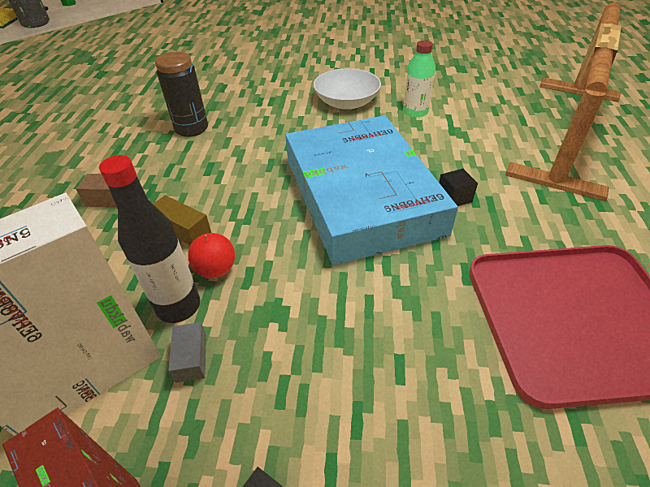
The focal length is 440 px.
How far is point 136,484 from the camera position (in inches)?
16.61

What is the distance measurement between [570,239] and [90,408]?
68.4 centimetres

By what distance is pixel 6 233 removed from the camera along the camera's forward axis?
373 millimetres

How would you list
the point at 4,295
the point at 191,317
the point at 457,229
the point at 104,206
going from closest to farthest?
the point at 4,295
the point at 191,317
the point at 457,229
the point at 104,206

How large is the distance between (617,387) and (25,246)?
0.613 meters

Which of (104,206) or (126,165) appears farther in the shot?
(104,206)

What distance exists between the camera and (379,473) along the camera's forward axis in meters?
0.441

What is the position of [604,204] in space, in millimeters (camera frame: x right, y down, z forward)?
(454, -63, 712)

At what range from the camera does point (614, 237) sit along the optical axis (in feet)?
2.170

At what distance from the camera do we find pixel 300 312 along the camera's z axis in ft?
1.901

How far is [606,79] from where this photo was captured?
631mm

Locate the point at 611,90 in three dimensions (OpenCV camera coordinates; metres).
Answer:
(0.620, -0.332, 0.949)

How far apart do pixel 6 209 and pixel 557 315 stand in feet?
2.843

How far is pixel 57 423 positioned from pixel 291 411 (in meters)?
0.242

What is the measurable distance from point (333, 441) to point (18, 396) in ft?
1.049

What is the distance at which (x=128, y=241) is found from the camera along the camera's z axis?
46.9cm

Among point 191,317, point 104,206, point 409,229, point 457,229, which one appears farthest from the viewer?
point 104,206

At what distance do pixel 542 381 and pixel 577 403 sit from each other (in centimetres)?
4.0

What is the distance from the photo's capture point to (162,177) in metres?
0.791

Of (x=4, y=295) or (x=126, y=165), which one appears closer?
(x=4, y=295)

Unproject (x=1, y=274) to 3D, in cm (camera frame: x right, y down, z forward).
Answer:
(-26.2, 2.5, 35.5)

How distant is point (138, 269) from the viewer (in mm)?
497
